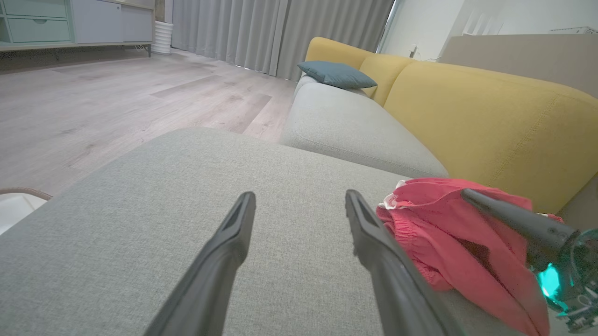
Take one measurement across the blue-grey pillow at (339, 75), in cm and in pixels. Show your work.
True size: about 65.0 cm
Opposite edges: (298, 64), (376, 85)
Apparent size = sqrt((376 - 298)^2 + (85 - 64)^2) = 81 px
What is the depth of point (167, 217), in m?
0.251
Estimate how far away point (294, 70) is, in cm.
358.7
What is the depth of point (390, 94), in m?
1.576
